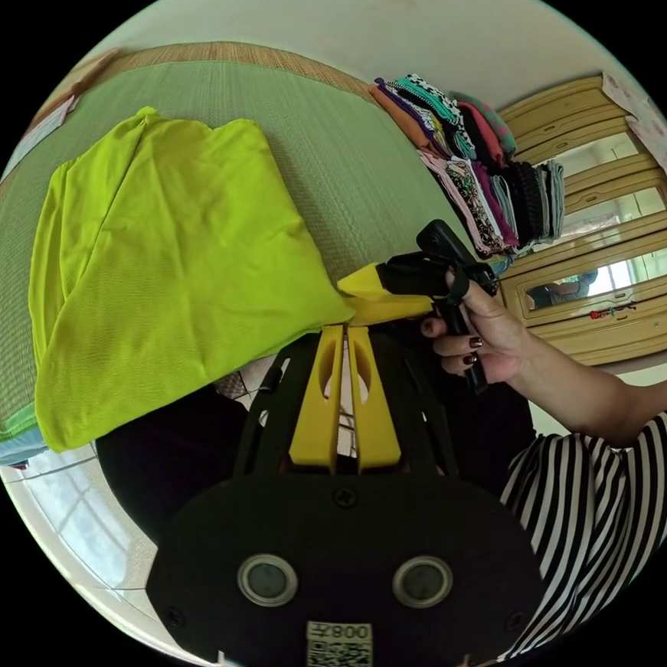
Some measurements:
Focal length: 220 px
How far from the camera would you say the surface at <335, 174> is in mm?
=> 635 mm
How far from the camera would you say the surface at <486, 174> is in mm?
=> 1041 mm
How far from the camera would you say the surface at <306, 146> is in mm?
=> 593 mm
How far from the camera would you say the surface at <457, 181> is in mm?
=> 1097 mm
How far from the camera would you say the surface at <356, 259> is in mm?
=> 613 mm
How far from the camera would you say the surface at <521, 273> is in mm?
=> 1766 mm
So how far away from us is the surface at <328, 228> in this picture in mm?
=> 580 mm
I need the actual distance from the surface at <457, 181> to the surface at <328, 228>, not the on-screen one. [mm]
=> 1236 mm
